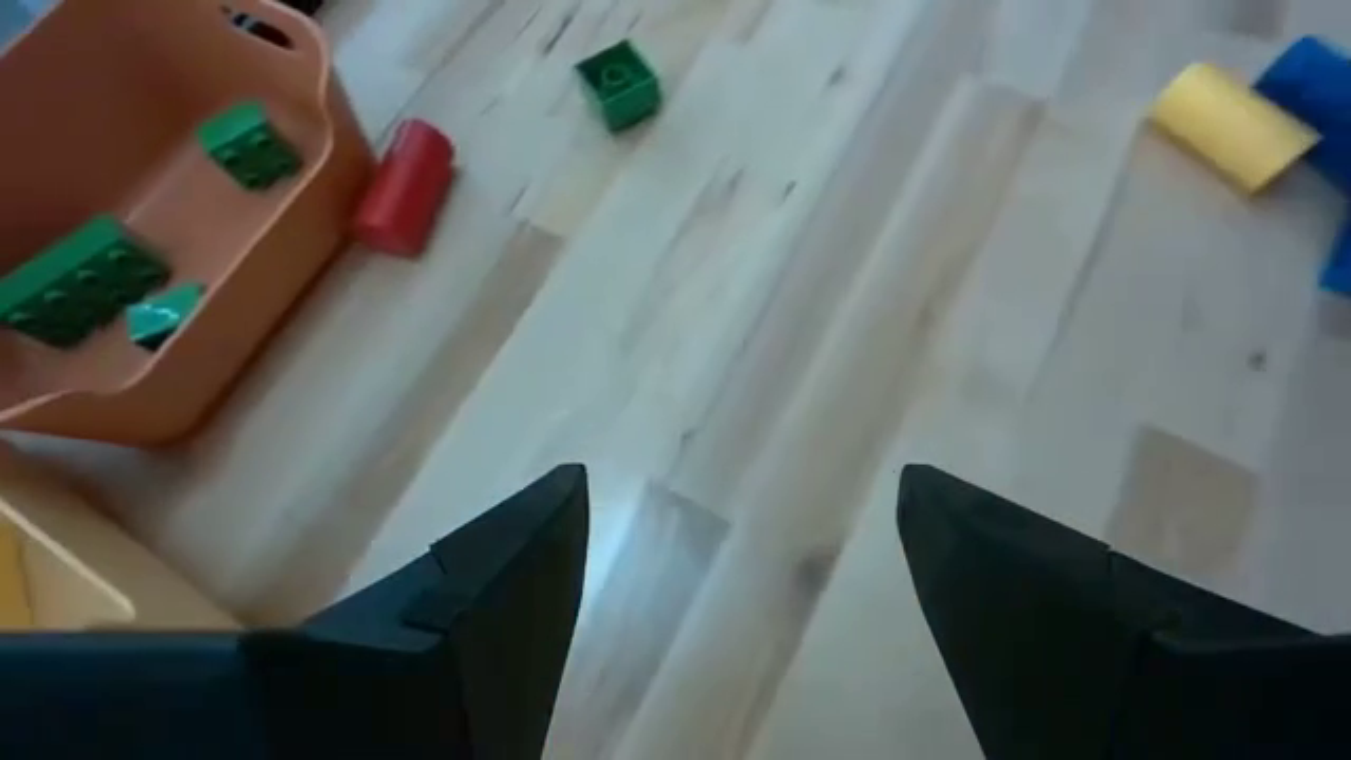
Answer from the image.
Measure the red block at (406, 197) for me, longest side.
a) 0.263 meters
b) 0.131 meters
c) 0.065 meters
c) 0.065 meters
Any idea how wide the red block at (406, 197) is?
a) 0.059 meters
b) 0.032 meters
b) 0.032 meters
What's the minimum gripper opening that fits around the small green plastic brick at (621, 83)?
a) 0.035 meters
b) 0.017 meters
a) 0.035 meters
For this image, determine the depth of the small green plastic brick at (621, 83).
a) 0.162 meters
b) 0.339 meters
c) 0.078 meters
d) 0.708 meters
b) 0.339 meters
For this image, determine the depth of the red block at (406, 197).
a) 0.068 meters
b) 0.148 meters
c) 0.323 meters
c) 0.323 meters
